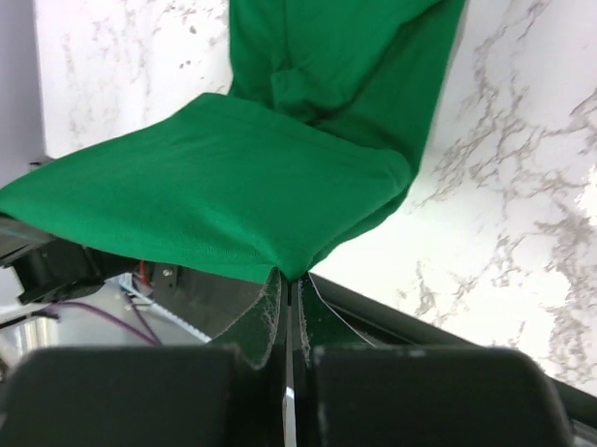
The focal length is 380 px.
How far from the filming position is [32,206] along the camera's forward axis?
0.661ft

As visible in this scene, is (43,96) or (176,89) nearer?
(176,89)

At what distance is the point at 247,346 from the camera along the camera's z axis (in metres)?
0.08

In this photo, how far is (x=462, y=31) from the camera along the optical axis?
273mm

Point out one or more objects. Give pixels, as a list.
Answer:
- cloth (230,193)

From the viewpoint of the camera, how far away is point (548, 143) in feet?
0.85

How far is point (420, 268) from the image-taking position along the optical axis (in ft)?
1.08

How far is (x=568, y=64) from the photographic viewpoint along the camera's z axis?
24.4 cm

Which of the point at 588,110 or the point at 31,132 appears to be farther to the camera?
the point at 31,132

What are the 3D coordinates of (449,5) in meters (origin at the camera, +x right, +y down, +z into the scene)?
(0.107, -0.155, 0.266)

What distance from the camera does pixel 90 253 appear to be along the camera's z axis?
1.541ft

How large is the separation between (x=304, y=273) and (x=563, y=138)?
0.737ft

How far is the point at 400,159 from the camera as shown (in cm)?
27.3

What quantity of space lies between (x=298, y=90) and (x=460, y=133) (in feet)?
0.45

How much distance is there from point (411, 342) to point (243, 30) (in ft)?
1.10

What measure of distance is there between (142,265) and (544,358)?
18.67 inches

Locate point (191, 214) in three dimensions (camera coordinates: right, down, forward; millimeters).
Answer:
(-48, -4, 170)

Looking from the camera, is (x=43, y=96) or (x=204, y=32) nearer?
(x=204, y=32)
